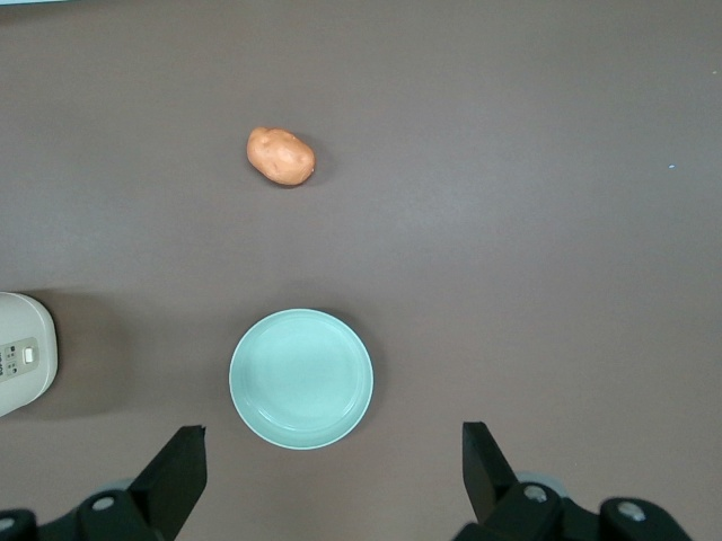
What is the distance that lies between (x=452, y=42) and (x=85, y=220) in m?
0.576

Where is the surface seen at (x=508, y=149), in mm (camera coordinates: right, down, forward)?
(200, -172, 609)

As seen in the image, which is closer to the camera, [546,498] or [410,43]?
[546,498]

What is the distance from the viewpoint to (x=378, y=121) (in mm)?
606

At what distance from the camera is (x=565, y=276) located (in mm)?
619

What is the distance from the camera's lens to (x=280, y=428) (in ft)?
2.022

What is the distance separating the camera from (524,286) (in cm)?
62.0

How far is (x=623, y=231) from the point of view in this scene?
0.616 metres

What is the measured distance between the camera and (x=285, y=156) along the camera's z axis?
1.821 ft

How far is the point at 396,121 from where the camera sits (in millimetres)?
606

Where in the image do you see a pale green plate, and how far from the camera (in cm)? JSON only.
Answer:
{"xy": [301, 380], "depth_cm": 61.8}

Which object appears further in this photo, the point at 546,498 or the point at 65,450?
the point at 65,450

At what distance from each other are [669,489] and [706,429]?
104 millimetres

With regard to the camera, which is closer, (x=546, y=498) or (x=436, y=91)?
(x=546, y=498)

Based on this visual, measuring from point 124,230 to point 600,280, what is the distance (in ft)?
2.240

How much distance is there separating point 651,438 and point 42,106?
997 mm

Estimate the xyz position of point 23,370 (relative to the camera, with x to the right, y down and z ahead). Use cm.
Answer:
(-43.5, 12.6, 54.6)

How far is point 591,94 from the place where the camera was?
60.5 centimetres
